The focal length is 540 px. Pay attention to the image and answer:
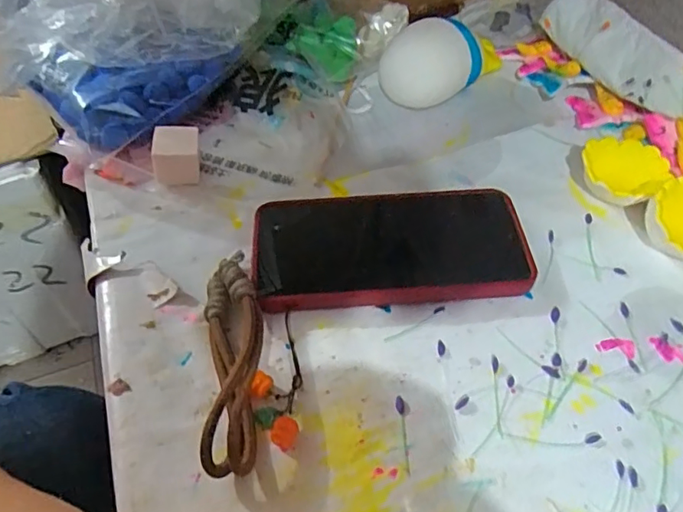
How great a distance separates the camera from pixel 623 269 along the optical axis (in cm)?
33.0

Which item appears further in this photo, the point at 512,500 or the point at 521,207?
the point at 521,207

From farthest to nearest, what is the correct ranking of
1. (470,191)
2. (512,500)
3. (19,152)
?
1. (19,152)
2. (470,191)
3. (512,500)

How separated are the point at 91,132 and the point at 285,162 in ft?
0.476

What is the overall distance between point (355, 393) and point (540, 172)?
0.220 m

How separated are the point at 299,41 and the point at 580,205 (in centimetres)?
27.1

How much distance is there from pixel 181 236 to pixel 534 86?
1.038 feet

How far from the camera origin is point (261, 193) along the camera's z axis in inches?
15.20

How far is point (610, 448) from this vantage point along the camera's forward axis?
0.257 meters

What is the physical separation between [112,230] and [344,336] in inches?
6.93

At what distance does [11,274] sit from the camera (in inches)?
30.68

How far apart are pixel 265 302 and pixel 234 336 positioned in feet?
0.085

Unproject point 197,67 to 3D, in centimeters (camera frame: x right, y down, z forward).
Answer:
(-11.2, -14.6, 41.8)

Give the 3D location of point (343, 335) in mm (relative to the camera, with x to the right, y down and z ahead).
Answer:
(1, 45, 305)

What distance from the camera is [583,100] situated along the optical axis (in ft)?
1.427

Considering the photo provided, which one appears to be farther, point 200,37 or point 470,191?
point 200,37

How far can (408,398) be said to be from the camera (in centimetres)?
27.7

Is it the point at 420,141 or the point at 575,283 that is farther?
the point at 420,141

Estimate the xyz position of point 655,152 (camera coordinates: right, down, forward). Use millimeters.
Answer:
(211, -70, 362)

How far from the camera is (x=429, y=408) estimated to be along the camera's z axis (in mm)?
273

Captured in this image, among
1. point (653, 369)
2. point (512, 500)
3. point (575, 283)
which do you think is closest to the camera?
point (512, 500)

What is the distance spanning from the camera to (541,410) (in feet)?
0.890

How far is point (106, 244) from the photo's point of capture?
0.349 m
